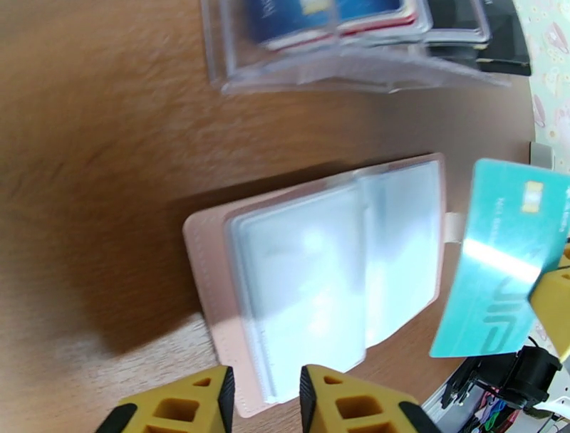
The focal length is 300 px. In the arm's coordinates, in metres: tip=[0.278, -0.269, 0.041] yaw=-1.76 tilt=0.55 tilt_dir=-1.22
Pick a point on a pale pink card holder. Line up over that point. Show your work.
Pale pink card holder: at (217, 299)
Where the gripper would land: (246, 333)
Offset right in the picture ≈ -0.010 m
Offset up in the picture ≈ 0.016 m
Picture right, in the arm's axes = (cos(yaw), sin(yaw)) = (cos(-1.76), sin(-1.76)) = (-0.188, -0.982)
Picture up, in the arm's axes = (-sin(yaw), cos(yaw)) = (0.982, -0.188)
Move = offset right × picture right + offset up × picture up = -0.010 × (-0.188, -0.982) + 0.016 × (0.982, -0.188) = (0.018, 0.007) m
Goal = tip + move = (0.278, -0.269) + (0.018, 0.007) = (0.296, -0.262) m
Distance to move = √(0.018² + 0.007²) = 0.019 m
Lined up already (within 0.02 m)? 0.019 < 0.02, so yes
